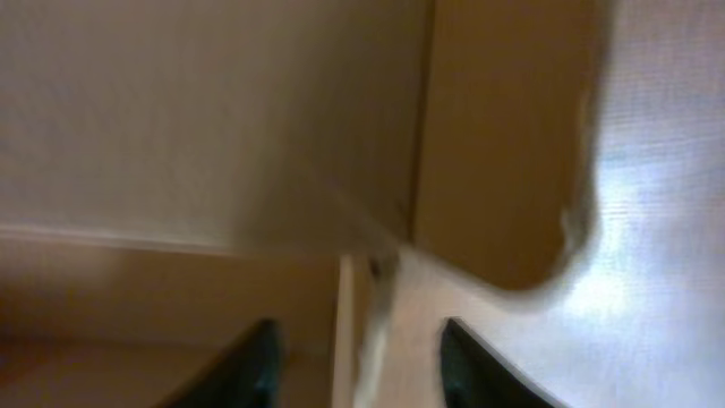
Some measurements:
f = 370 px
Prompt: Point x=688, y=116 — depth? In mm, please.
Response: 158 millimeters

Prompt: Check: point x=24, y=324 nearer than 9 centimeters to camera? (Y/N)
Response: N

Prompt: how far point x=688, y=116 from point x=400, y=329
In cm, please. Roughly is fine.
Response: 17 centimeters

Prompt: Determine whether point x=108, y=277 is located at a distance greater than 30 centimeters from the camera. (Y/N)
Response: N

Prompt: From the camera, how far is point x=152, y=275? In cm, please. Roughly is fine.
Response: 19 centimeters

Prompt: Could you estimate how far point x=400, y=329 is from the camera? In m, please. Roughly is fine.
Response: 0.21 meters

